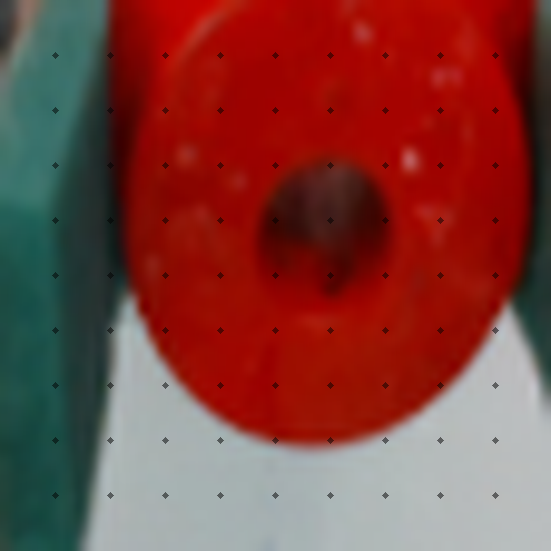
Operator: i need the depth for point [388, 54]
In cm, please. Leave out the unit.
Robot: 8.5
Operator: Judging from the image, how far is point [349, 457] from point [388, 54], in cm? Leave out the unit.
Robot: 23.3
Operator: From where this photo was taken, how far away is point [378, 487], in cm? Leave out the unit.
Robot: 30.4
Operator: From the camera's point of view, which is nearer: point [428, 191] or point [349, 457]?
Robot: point [428, 191]
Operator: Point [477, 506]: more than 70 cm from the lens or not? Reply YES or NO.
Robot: NO
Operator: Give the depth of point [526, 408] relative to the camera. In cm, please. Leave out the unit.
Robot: 30.2
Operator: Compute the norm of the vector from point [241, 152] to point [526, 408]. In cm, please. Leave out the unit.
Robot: 25.1
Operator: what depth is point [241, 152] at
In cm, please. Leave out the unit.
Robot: 8.7
